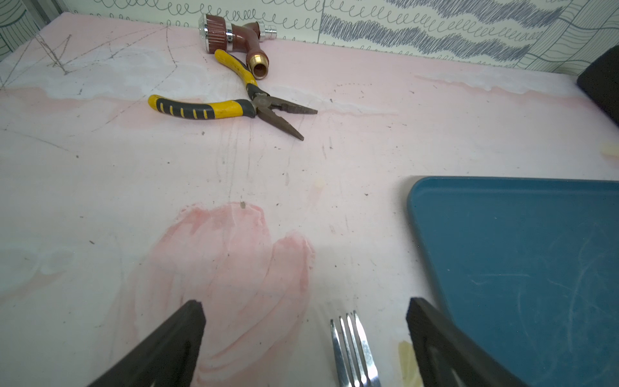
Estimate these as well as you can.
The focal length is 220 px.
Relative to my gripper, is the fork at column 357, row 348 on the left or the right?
right
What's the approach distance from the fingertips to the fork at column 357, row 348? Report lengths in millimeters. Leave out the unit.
14
